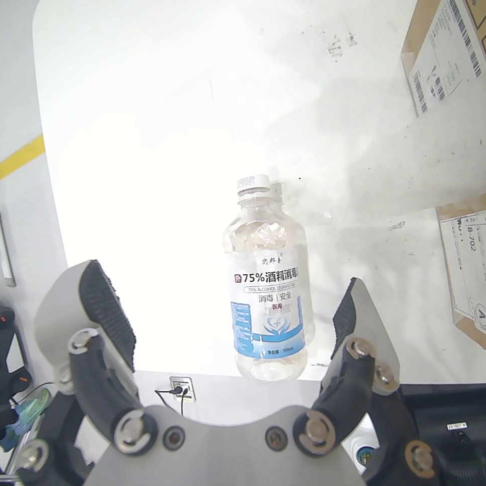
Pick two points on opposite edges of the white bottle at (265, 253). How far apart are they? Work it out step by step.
Physical span ~ 17.4 cm
Endpoints: (257, 174), (279, 381)
Span in the image = sqrt((279 - 257)**2 + (381 - 174)**2) = 208 px
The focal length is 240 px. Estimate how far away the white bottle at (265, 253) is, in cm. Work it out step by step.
Depth = focal length * physical span / span in the image = 240 * 17.4 / 208 = 20.1 cm
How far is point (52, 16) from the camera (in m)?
0.314
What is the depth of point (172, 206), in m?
0.281
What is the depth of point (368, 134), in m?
0.201
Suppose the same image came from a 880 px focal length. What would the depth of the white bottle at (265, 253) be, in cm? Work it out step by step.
Depth = focal length * physical span / span in the image = 880 * 17.4 / 208 = 73.6 cm
